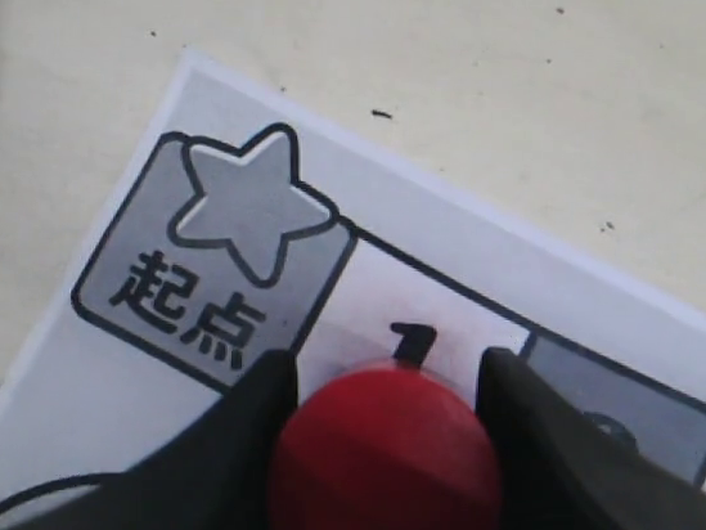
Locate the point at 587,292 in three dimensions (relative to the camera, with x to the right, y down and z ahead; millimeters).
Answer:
(54, 6, 147)

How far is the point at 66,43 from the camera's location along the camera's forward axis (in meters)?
0.161

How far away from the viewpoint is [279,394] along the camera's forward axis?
0.100 m

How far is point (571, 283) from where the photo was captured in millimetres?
148

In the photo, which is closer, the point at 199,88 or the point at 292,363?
the point at 292,363

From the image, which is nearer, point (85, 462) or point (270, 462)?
point (270, 462)

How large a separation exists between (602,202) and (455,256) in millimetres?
37

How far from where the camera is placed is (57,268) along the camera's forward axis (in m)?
0.155

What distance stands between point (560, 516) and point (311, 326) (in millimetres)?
84

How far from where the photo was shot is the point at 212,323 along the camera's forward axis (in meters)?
0.151

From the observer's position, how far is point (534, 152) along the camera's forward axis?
5.97 inches

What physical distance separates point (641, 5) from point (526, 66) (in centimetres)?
3.2

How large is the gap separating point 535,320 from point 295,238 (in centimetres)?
6.0

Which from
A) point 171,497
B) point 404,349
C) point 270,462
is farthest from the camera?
point 404,349

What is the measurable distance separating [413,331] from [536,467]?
67 mm

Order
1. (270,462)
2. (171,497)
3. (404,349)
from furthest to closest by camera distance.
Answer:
1. (404,349)
2. (270,462)
3. (171,497)

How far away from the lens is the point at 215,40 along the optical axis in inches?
6.26

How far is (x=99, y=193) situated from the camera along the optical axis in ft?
0.512

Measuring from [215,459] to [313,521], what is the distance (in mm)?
17

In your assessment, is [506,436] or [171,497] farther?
[506,436]

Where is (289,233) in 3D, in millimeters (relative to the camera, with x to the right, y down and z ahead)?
(-15, -8, 152)

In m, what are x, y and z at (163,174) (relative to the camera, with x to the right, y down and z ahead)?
(-0.046, -0.022, 0.156)

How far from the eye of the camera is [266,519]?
0.092 meters
